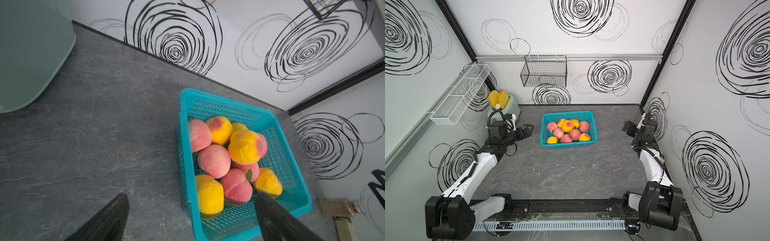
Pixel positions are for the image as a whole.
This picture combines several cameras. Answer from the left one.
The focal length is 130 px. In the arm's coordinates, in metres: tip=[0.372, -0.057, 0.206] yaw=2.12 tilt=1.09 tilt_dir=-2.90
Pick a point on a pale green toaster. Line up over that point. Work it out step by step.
Pale green toaster: at (31, 62)
Going straight down, the gripper lands at: (135, 204)
Error right in the picture ≈ -0.191 m
Error up in the picture ≈ 0.165 m
Picture right, in the arm's axes = (cos(yaw), sin(yaw)) = (cos(2.12), sin(2.12)) = (-0.522, 0.853)
Picture up, in the arm's axes = (-sin(yaw), cos(yaw)) = (-0.853, -0.522)
Move = error right · picture right + error up · picture up = -0.191 · (-0.522, 0.853) + 0.165 · (-0.853, -0.522) = (-0.041, -0.249) m
Target = tip + move = (0.372, -0.057) + (-0.041, -0.249) = (0.331, -0.306) m
Length of the move = √((-0.041)² + (-0.249)²) = 0.252 m
Lined up before moving (within 0.02 m)? 0.252 ≥ 0.02, so no
